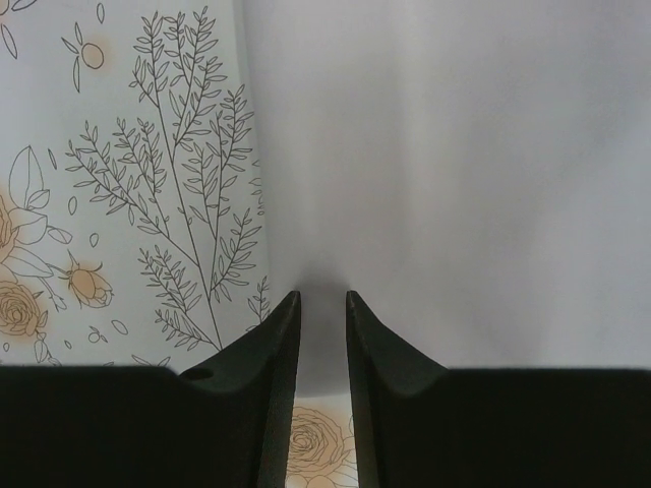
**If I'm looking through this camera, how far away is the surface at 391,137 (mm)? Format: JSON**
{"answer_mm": 136}

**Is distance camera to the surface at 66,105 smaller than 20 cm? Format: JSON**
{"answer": true}

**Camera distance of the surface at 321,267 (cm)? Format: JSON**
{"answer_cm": 15.3}

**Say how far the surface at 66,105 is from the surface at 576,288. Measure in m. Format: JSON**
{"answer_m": 0.200}

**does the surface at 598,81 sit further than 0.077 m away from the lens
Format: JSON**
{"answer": true}

